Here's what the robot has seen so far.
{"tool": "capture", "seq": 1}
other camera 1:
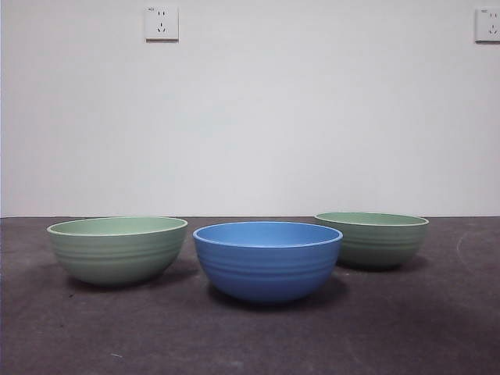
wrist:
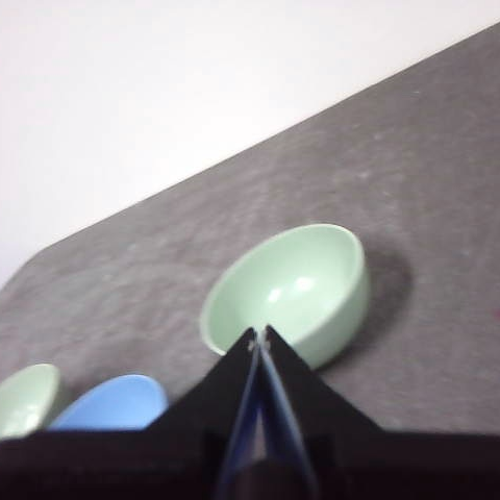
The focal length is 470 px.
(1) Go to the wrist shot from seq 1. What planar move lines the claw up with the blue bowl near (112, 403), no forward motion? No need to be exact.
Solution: Left 12 centimetres, down 18 centimetres.
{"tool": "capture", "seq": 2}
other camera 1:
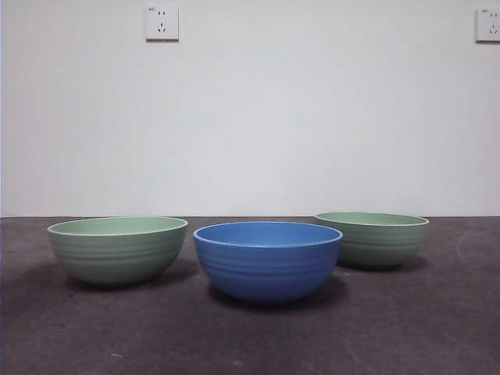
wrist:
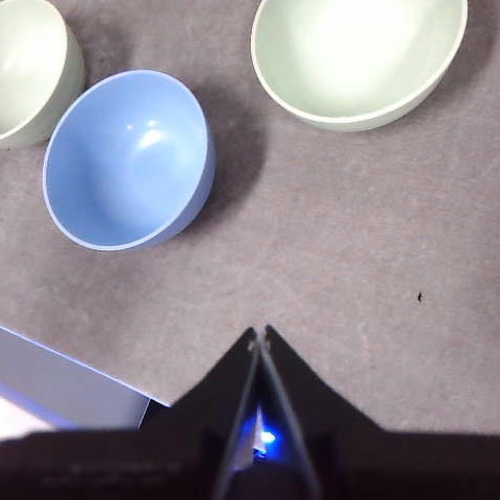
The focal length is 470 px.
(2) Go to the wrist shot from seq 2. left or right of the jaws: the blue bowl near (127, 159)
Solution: Left.
